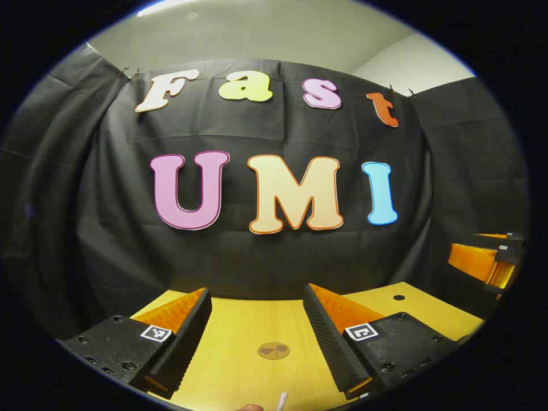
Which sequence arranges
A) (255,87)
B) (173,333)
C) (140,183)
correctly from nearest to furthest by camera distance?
1. (173,333)
2. (140,183)
3. (255,87)

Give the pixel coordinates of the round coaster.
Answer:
[273, 350]

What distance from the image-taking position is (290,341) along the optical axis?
37.0cm

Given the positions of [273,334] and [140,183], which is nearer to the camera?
[273,334]

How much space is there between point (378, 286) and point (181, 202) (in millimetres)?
922

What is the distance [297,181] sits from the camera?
2.083 feet

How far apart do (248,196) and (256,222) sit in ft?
0.349

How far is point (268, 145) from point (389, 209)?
1.888ft

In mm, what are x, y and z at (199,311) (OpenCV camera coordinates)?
(-49, 82, 97)

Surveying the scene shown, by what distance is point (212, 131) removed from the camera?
1.978 feet

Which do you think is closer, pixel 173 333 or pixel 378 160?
pixel 173 333

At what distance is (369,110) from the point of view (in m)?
0.693

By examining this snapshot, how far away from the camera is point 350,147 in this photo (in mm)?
669

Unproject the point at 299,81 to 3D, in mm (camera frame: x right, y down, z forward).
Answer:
(137, -670, 675)

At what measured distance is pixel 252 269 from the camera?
0.628 m

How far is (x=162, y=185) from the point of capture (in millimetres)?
556

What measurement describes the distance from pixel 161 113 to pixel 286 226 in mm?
747

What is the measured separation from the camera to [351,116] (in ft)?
2.233
